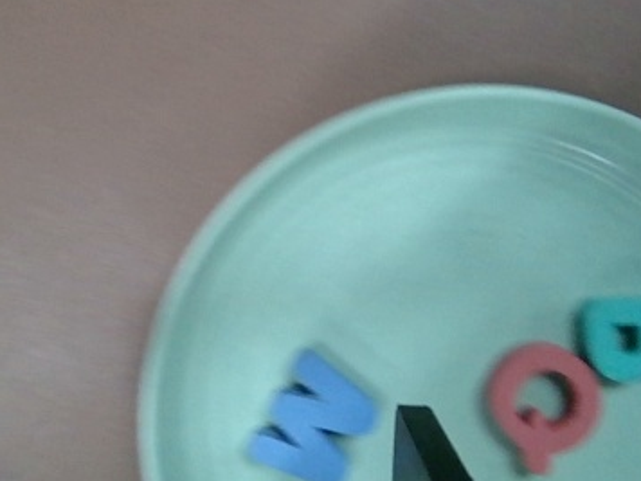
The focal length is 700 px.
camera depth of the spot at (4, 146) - 9.1 in
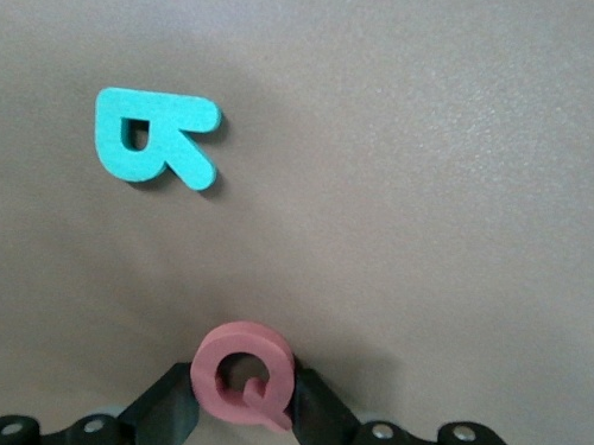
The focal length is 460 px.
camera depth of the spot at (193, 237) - 5.4 in
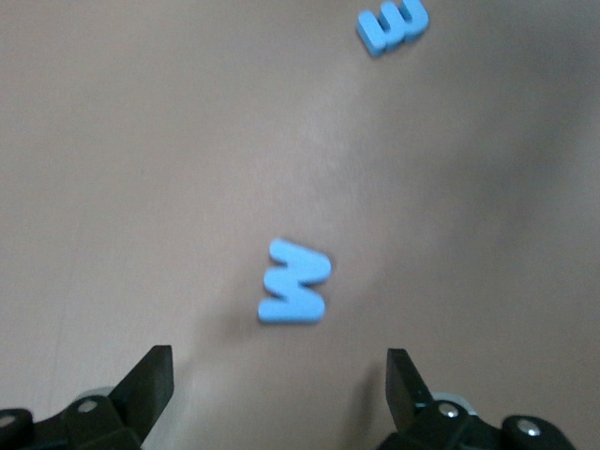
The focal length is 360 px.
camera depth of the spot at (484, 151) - 7.7 in
